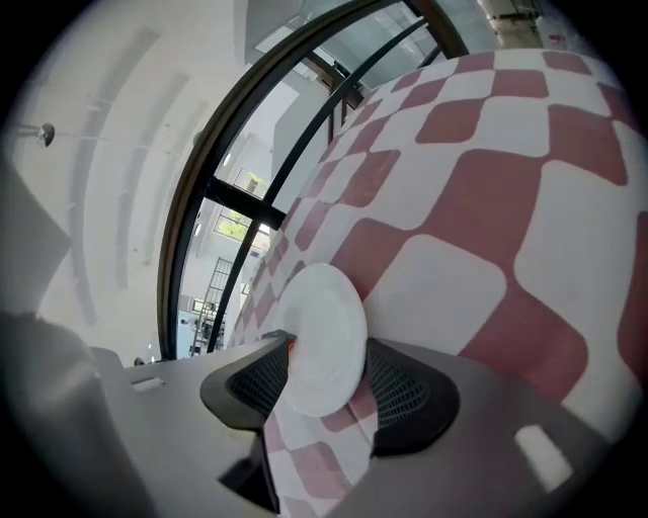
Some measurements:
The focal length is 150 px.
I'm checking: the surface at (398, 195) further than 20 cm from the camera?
No.
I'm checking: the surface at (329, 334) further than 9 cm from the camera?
Yes.
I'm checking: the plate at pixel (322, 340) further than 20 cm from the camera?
No.
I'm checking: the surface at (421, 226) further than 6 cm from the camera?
Yes.
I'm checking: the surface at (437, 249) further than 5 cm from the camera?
Yes.
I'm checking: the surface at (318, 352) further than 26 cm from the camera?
No.
